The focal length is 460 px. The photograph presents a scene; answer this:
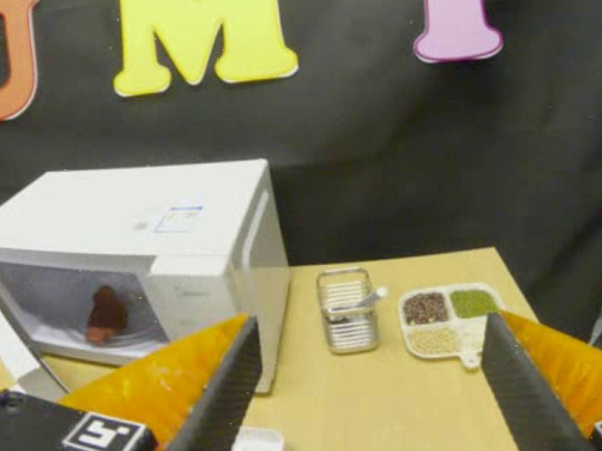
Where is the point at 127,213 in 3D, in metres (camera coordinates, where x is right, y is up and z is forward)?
(-0.229, 0.010, 0.566)

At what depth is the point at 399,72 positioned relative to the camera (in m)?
0.741

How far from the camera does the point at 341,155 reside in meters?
0.831

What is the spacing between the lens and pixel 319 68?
0.762 meters

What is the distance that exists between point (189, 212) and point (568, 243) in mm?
824

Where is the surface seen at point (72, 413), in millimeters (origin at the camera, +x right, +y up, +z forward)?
(-52, -50, 84)

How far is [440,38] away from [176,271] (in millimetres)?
621

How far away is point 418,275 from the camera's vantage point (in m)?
0.765

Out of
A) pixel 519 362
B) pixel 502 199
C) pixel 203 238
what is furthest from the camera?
pixel 502 199

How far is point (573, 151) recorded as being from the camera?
0.785 metres

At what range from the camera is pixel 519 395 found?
10.9cm

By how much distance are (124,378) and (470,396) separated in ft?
1.684

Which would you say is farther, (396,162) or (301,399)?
(396,162)

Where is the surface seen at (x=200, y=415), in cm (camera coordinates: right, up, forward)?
(-2.5, -5.3, 9.9)

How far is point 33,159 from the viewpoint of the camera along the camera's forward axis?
85.5 cm

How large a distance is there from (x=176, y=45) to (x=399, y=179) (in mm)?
519

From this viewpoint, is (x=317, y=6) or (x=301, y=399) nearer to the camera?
(x=301, y=399)

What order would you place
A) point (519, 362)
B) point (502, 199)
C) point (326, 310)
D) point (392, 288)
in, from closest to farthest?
1. point (519, 362)
2. point (326, 310)
3. point (392, 288)
4. point (502, 199)

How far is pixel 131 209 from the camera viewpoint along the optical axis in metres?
0.578

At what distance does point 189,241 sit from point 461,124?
567 mm

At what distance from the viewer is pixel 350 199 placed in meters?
0.879

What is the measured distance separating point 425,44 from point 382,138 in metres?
0.213

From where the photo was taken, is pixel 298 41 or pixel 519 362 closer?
pixel 519 362
